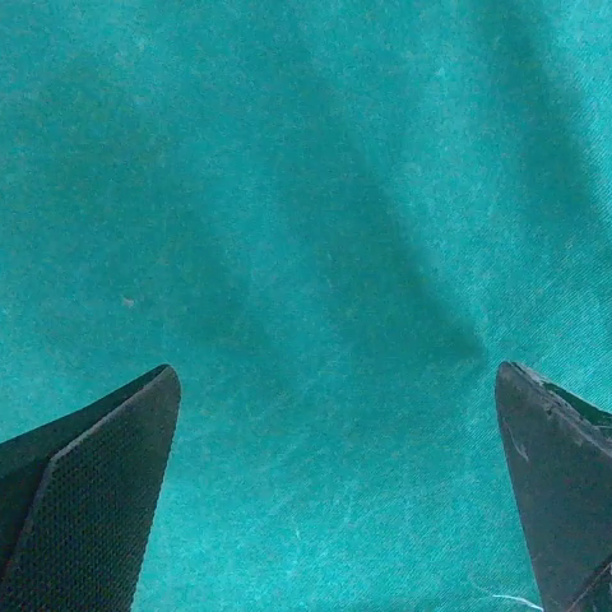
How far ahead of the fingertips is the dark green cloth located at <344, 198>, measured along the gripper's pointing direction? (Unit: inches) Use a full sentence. Looking down the gripper's axis, the fingertips are behind the dark green cloth located at <344, 198> by 1.3 inches.
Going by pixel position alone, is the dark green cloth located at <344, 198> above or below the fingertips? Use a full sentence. The dark green cloth located at <344, 198> appears above the fingertips in the picture.
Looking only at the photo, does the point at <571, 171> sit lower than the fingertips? No.
